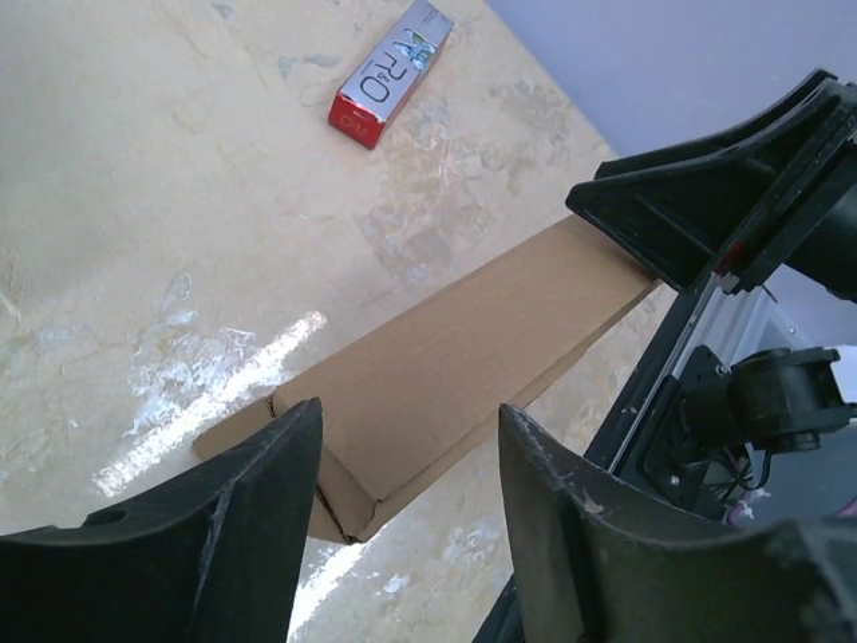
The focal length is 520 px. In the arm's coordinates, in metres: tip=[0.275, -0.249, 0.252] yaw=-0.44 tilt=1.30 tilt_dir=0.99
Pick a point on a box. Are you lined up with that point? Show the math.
Box: pixel (376, 93)
Where the gripper would land if lowered straight down: (362, 438)
Error right in the image ≈ 0.046 m
Error up in the image ≈ 0.341 m
Image right, in the arm's axes = (cos(yaw), sin(yaw)) = (cos(-0.44), sin(-0.44)) = (0.905, -0.426)
Image up, in the arm's axes = (-sin(yaw), cos(yaw)) = (0.426, 0.905)
Move = error right × image right + error up × image up = 0.046 × (0.905, -0.426) + 0.341 × (0.426, 0.905) = (0.187, 0.289) m
New position = tip + move = (0.275, -0.249) + (0.187, 0.289) = (0.462, 0.040) m
Length of the move = √(0.187² + 0.289²) = 0.344 m
Lined up (within 0.02 m)? 0.344 ≥ 0.02, so no
